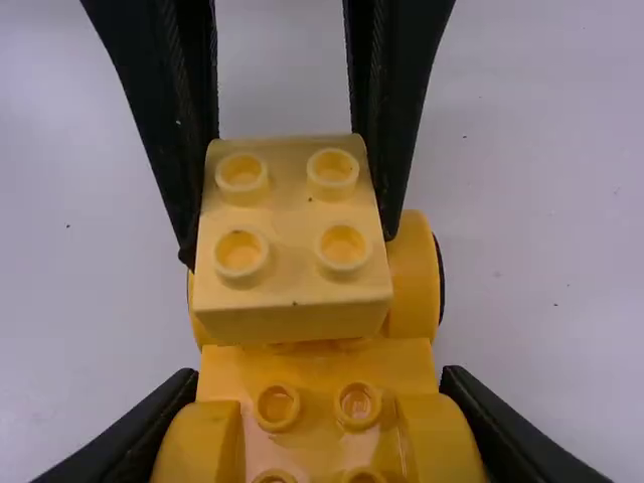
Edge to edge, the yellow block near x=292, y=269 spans 3.2 cm.
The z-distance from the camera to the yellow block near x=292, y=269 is 6.5 cm.
